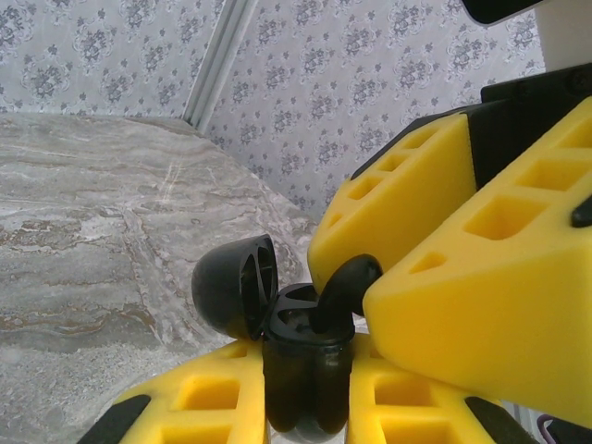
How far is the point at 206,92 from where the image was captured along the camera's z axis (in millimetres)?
782

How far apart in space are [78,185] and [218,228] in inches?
6.83

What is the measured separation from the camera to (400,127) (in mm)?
643

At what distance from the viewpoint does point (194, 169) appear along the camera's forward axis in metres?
0.595

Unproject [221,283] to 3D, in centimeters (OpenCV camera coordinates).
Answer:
(-1.7, 1.3, 7.7)

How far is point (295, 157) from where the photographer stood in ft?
2.438

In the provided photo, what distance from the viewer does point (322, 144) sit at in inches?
28.03

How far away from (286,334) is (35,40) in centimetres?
59.4

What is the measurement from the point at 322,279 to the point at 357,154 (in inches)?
24.21

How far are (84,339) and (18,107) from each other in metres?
0.411

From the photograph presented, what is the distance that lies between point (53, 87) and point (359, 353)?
0.631 meters

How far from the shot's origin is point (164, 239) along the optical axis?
42.1 cm

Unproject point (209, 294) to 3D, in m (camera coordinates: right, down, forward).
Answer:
(-0.019, 0.015, 0.078)

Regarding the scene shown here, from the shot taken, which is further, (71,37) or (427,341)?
(71,37)

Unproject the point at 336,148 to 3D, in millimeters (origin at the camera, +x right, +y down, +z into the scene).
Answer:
(69, -143, 702)

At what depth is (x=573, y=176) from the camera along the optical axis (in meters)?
0.062

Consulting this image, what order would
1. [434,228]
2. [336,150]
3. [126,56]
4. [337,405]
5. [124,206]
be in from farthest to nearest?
[336,150], [126,56], [124,206], [434,228], [337,405]

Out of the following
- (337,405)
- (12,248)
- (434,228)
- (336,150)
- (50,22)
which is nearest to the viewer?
(337,405)

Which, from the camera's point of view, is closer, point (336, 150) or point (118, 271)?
point (118, 271)

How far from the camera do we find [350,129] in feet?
2.240

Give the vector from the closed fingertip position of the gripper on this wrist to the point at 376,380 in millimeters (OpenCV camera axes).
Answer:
(13, -5, -24)

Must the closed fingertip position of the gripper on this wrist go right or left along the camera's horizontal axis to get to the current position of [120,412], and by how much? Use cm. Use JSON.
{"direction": "left", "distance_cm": 3.0}

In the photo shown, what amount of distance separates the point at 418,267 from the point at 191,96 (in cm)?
81.0

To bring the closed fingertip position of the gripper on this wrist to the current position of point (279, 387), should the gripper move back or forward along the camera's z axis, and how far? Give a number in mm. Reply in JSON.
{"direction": "back", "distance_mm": 27}

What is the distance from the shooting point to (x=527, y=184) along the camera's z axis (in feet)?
0.222

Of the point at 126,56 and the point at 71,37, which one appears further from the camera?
the point at 126,56

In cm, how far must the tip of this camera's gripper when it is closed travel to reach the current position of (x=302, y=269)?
42.0
